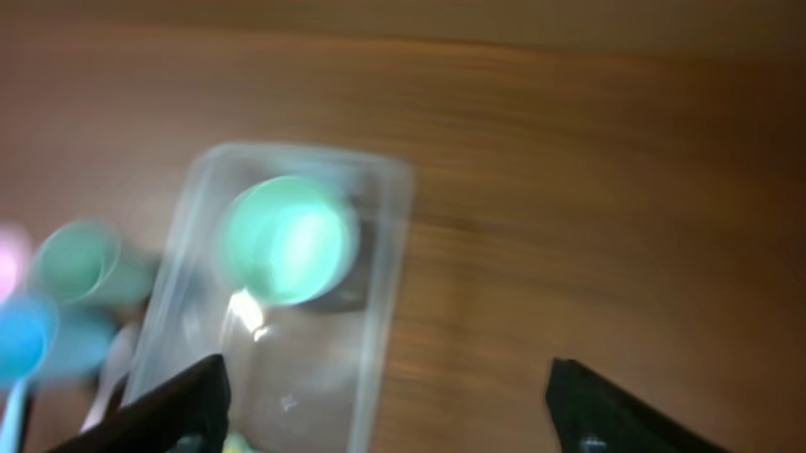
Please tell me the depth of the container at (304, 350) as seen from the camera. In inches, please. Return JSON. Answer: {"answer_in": 15.7}
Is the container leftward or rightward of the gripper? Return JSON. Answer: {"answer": "left"}
